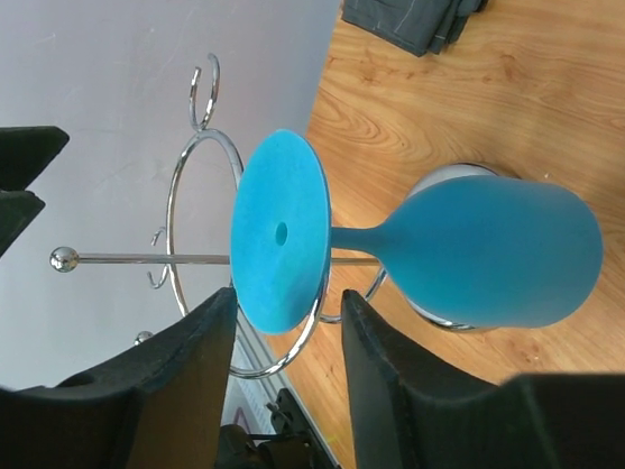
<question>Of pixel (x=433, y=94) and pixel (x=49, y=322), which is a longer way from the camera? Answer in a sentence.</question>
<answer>It would be pixel (x=49, y=322).</answer>
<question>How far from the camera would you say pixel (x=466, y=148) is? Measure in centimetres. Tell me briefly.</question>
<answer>Close to 38.5 centimetres.</answer>
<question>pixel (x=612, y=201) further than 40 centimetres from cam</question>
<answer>No</answer>
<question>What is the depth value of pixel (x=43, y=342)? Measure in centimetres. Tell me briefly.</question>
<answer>Close to 66.0 centimetres.</answer>
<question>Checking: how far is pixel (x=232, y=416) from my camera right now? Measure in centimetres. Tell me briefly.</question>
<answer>About 80.4 centimetres.</answer>
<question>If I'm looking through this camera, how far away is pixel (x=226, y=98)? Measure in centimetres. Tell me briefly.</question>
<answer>Roughly 61.7 centimetres from the viewpoint.</answer>
